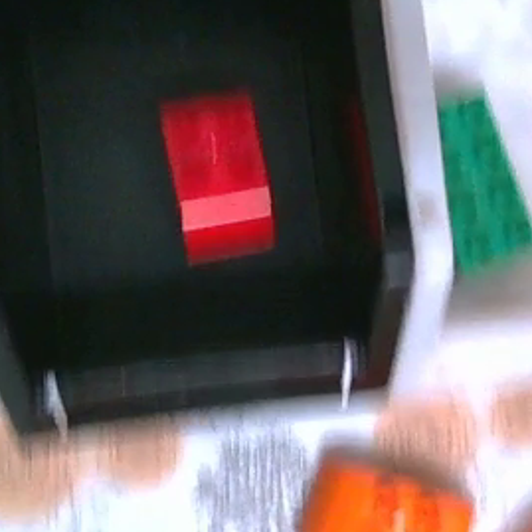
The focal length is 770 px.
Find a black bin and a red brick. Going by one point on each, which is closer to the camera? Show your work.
Black bin: at (188, 370), depth ≈ 23.4 cm
Red brick: at (218, 177), depth ≈ 25.9 cm
Comparison: 23.4 < 25.9
Closer: black bin
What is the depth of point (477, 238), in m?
0.28
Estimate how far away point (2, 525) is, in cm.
26.5
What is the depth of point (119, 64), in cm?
27.7
